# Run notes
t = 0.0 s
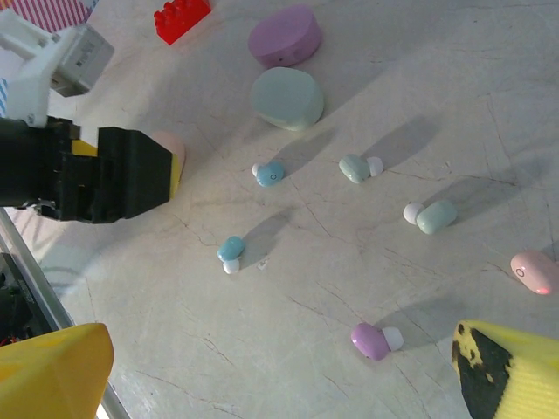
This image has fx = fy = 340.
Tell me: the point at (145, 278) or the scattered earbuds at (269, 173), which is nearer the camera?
the scattered earbuds at (269, 173)
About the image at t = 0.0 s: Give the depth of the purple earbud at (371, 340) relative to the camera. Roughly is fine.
0.19 m
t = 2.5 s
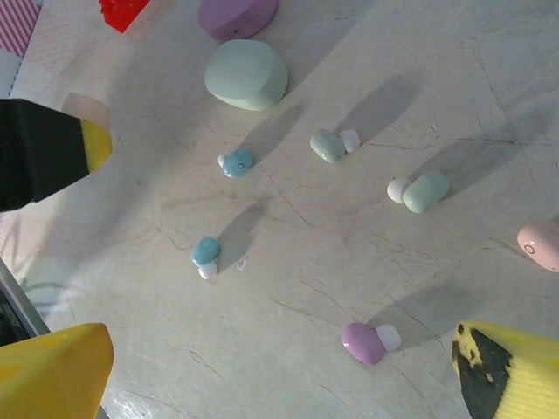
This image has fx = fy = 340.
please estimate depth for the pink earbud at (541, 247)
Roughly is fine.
0.13 m
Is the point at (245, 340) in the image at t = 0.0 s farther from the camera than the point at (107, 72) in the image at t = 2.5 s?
no
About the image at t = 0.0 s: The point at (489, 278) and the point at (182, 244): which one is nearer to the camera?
the point at (489, 278)
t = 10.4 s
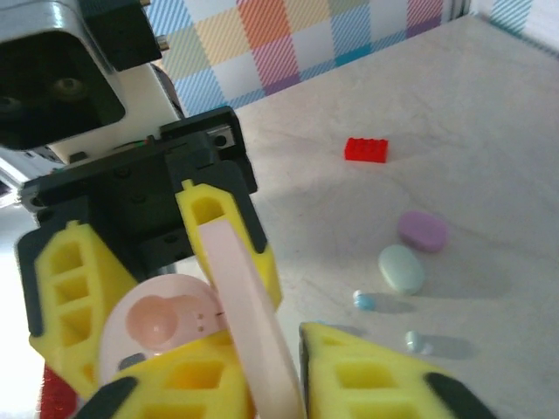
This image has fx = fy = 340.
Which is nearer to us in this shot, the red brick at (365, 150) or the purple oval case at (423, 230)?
the purple oval case
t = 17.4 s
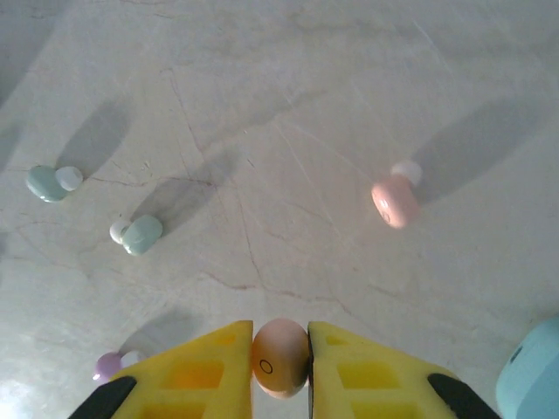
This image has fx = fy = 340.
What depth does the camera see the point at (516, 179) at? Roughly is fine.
0.14 m
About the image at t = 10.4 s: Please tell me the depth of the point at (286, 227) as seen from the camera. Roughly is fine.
0.50 m
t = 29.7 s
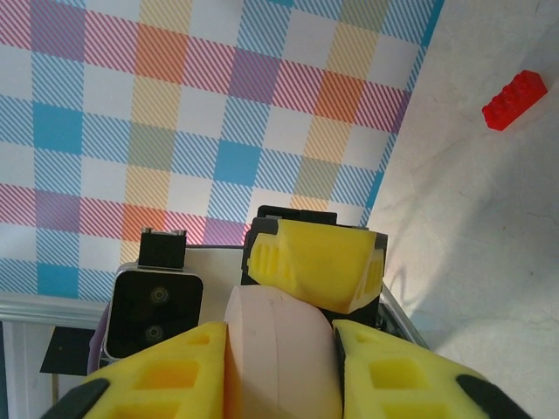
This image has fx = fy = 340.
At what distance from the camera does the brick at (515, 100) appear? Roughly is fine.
0.38 m
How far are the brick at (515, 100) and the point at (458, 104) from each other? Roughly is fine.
0.13 m
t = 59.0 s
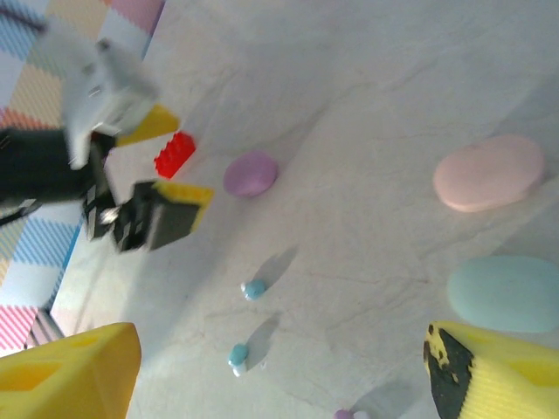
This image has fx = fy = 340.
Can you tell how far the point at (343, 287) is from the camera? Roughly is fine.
0.28 m
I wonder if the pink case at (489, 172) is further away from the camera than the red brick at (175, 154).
no
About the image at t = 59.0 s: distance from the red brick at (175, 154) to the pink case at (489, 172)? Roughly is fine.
0.37 m
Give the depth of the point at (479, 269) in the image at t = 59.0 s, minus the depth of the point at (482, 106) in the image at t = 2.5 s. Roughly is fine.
0.04 m
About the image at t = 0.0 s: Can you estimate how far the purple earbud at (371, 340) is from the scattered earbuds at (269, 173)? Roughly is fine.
0.13 m
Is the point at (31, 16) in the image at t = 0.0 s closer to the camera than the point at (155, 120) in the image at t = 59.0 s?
no
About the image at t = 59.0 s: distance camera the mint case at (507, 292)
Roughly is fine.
0.19 m
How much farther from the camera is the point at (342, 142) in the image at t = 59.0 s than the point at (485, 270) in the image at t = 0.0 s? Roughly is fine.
0.14 m
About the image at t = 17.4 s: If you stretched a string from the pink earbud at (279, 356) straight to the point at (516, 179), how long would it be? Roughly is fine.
0.12 m
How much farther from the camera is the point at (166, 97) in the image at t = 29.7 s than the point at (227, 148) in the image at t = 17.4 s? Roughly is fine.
0.49 m
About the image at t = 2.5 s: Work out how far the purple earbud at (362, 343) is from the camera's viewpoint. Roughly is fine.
0.16 m
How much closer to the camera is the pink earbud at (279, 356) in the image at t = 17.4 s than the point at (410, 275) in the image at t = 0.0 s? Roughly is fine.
0.11 m
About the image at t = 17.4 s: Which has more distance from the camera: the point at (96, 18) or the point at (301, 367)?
the point at (96, 18)
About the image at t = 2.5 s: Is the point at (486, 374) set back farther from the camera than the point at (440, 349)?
no
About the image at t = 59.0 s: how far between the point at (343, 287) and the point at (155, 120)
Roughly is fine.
0.22 m
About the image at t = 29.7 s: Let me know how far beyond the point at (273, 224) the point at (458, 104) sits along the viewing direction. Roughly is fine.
0.38 m
